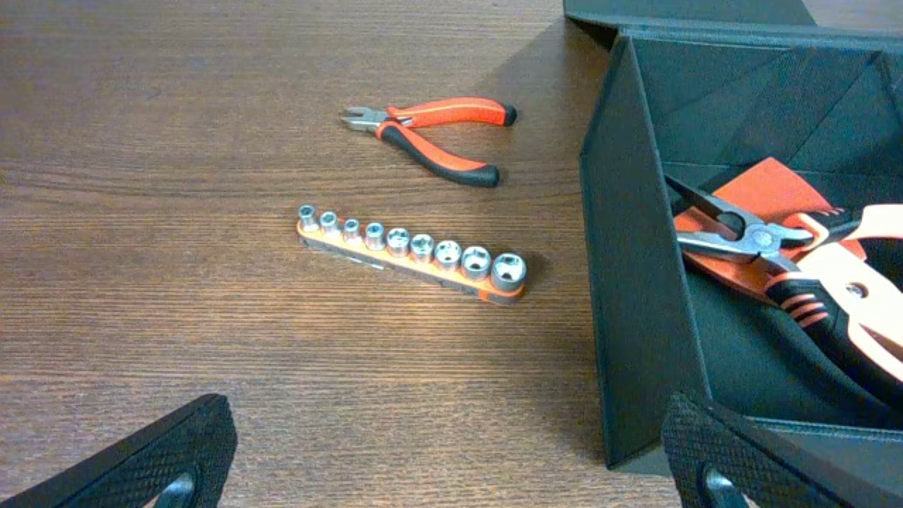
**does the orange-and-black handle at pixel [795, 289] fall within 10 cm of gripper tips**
no

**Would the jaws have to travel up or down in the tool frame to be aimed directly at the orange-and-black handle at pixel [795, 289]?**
down

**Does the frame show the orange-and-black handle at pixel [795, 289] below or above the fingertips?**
above

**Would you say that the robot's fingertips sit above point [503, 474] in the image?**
yes

